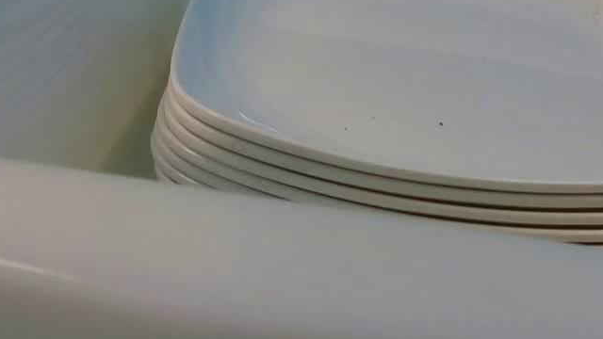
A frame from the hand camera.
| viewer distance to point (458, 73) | 39.6 cm |
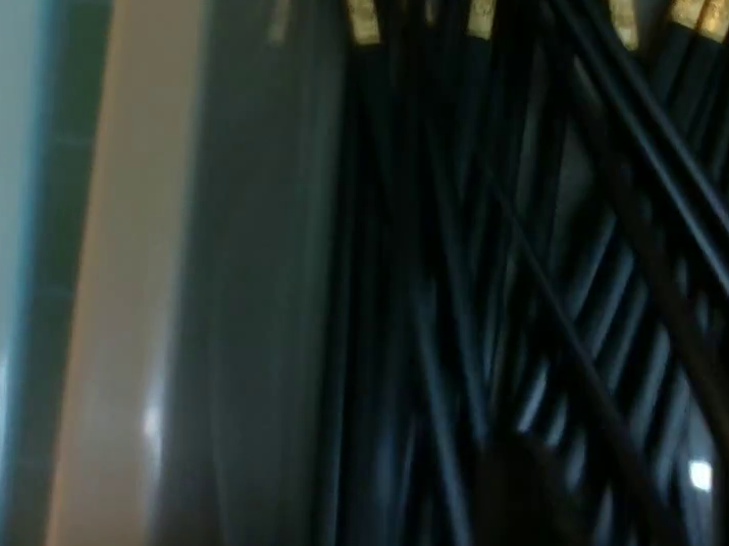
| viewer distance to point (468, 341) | 19.6 cm |
